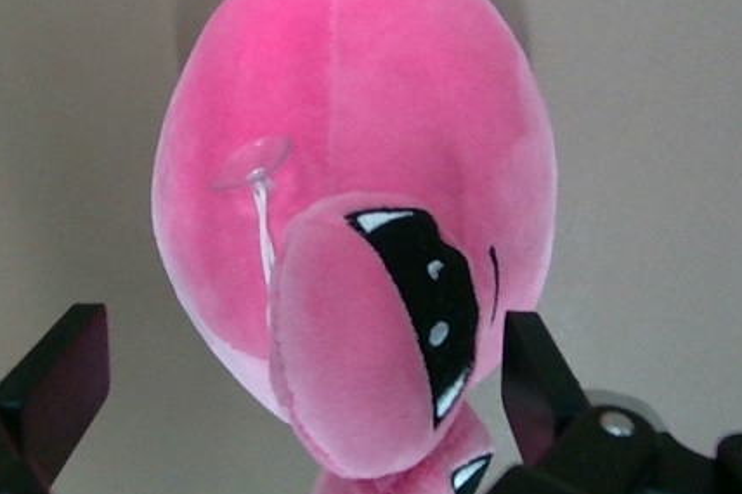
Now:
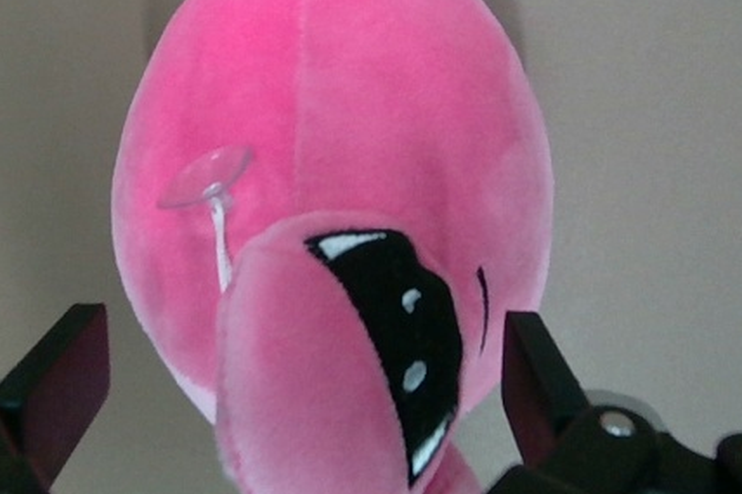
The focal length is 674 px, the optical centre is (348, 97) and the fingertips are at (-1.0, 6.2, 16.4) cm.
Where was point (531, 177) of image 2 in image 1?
[537, 167]
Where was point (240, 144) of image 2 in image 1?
[279, 134]
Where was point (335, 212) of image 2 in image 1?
[367, 193]
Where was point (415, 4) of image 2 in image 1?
[434, 9]
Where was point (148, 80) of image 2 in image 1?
[188, 76]
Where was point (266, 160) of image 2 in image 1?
[303, 148]
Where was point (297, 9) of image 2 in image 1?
[328, 13]
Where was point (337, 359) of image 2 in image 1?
[375, 315]
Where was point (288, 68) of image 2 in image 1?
[321, 67]
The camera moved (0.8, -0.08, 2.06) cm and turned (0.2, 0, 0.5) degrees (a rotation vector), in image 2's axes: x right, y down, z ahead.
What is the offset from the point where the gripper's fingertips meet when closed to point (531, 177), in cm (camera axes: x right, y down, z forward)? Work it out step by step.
In image 1: (537, 167)
Lens distortion: small
Without the rotation = (537, 167) rotated by (-0.2, 0, -0.5) degrees = (538, 168)
Parallax in y = 168 - 177 = -9 px, too small to triangulate
Estimated depth ≈ 18.8 cm
Right of the camera = (x - centre x) × depth / focal length = (531 - 348) × 18.8 / 674 = 5.1 cm
Down from the camera = (y - centre y) × depth / focal length = (177 - 97) × 18.8 / 674 = 2.2 cm
Offset = (right, down, depth) - fingertips = (5.1, 2.2, 18.8) - (-1.0, 6.2, 16.4) = (6.1, -4.0, 2.4) cm
Would the fingertips close on that exact spot? no
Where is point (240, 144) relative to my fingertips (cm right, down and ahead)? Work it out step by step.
In image 1: (279, 134)
Lens distortion: small
Without the rotation = (279, 134) rotated by (-0.2, 0, -0.5) degrees = (279, 137)
Parallax in x = 279 - 240 = 39 px
Pixels from centre = 279 - 348 = -69 px
Depth = (focal length × move right - pixels from centre × move ahead) / parallax = (674 × 0.8 - (-69) × 2.06) / 39 = (539.2 - (-142.14)) / 39 = 681.34 / 39 = 17.5 cm
Right of the camera = (x - centre x) × depth / focal length = (240 - 348) × 17.5 / 674 = -2.8 cm
Down from the camera = (y - centre y) × depth / focal length = (144 - 97) × 17.5 / 674 = 1.2 cm
Offset = (right, down, depth) - fingertips = (-2.8, 1.2, 17.5) - (-1.0, 6.2, 16.4) = (-1.8, -5.0, 1.1) cm
Would the fingertips close on that exact spot? no
